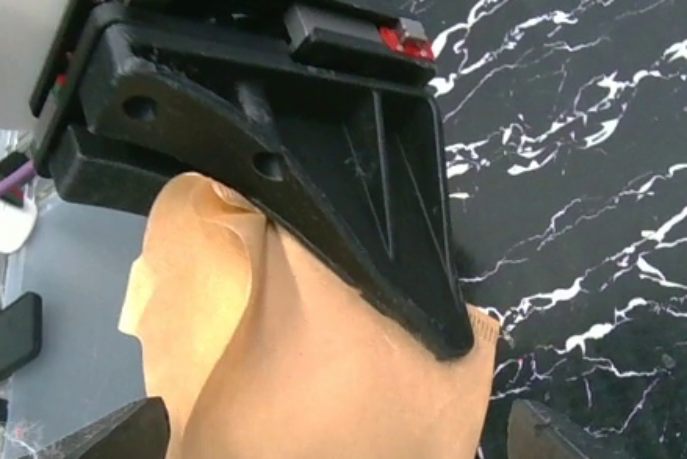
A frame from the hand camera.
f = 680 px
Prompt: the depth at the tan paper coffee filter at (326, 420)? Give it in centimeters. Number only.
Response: 17

